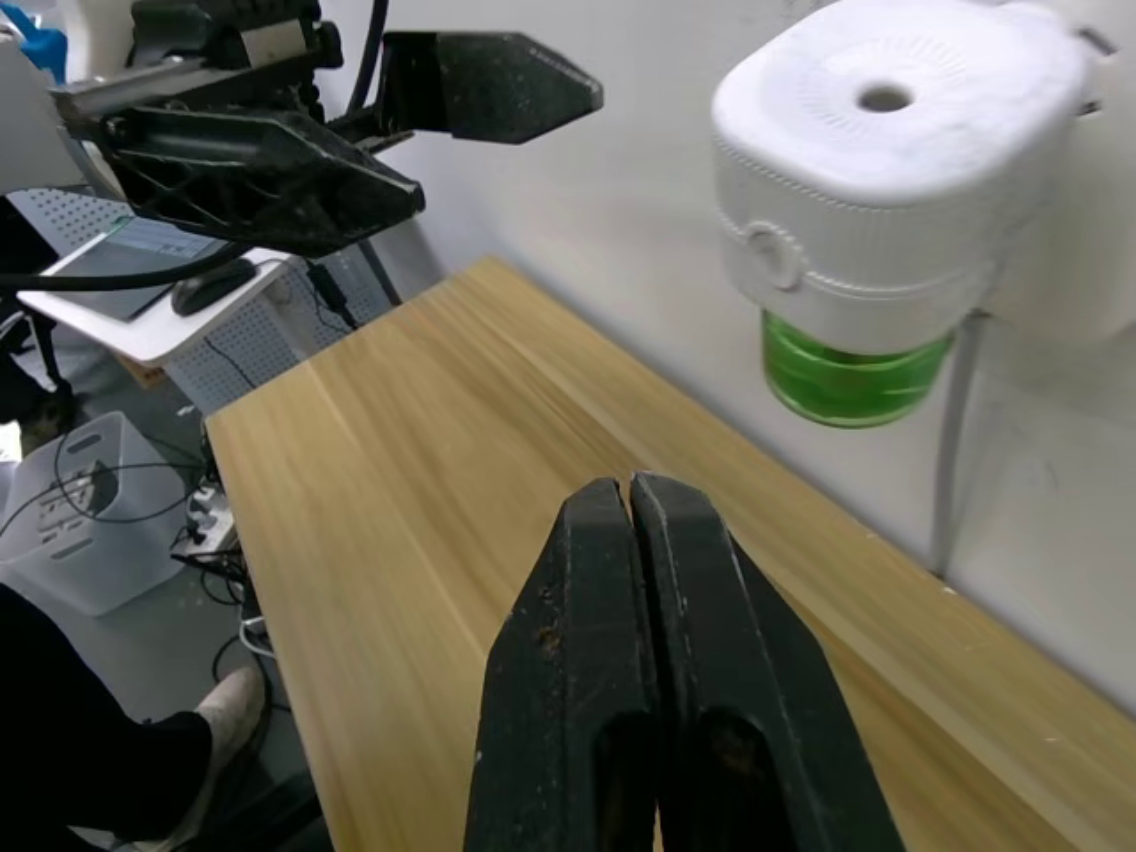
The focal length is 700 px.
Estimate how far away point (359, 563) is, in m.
0.448
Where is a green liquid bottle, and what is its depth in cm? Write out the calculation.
Location: (838, 389)
Opposite edges: (765, 364), (931, 386)
Apparent size = √((931 − 765)² + (386 − 364)²) = 167 px
Physical size ≈ 4.1 cm
Distance from the camera = focal length × physical size ÷ apparent size = 700 × 4.1 ÷ 167 = 17.2 cm
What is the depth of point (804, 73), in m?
0.137
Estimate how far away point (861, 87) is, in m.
0.131
